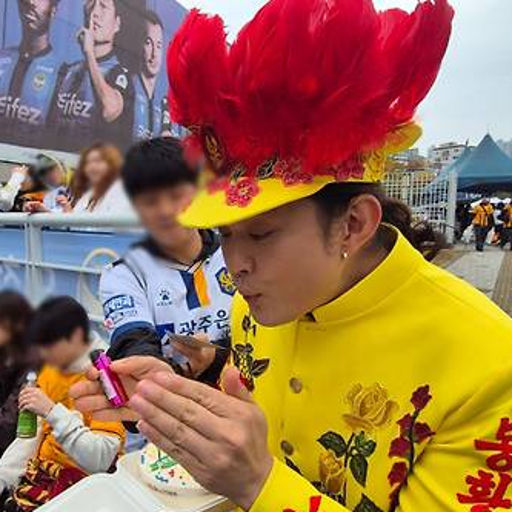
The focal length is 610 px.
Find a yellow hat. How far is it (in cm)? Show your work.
Pixel: (279, 185)
Edge pixels: (180, 216), (417, 139)
Apparent size = sqrt((417 - 180)**2 + (216 - 139)**2) = 249 px
Real size ~ 31.6 cm
Depth = focal length * real size / apparent size = 610 * 31.6 / 249 = 77.4 cm
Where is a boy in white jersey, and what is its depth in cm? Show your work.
Pixel: (168, 271)
Edge pixels: (152, 139), (180, 372)
Apparent size = sqrt((180 - 152)**2 + (372 - 139)**2) = 235 px
Real size ~ 49.3 cm
Depth = focal length * real size / apparent size = 610 * 49.3 / 235 = 128.0 cm
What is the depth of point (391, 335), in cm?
92.4
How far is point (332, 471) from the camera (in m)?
0.967
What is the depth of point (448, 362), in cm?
86.0
